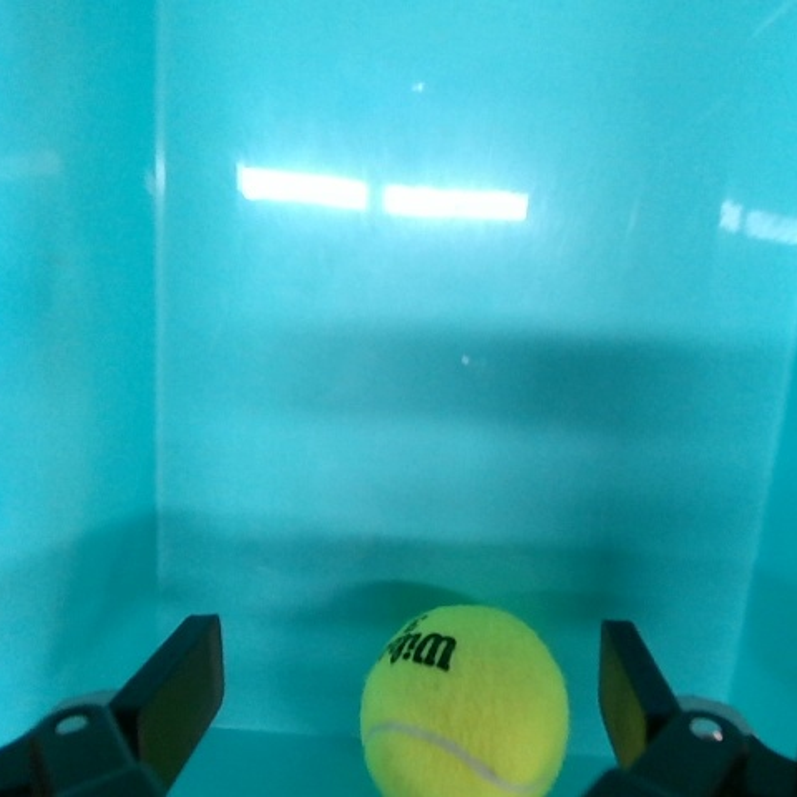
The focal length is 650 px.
The gripper needs to line up with the blue bin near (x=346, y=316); what side-to-side move does that take, in m?
=> left: 0.026
What's the remaining forward stroke to the tennis ball, in m?
=> 0.016
Compute the lateral displacement of the tennis ball from the center of the fingertips. [m]
=> right: 0.012
How much reach is still needed along the approach axis to get level with the blue bin, in m?
=> 0.060
